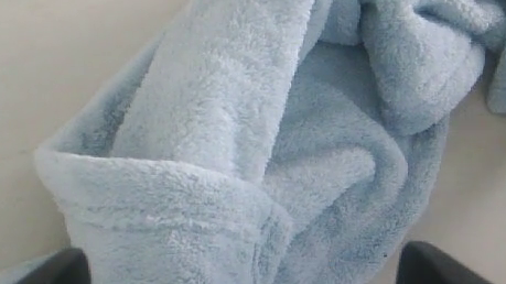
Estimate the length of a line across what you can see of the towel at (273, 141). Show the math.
Physical span ≈ 15.9 cm
Edge pixels: (167, 27), (385, 260)
Span in the image = sqrt((385 - 167)^2 + (260 - 27)^2) = 319 px
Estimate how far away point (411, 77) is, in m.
0.283
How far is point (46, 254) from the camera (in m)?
0.230
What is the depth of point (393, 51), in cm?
27.9
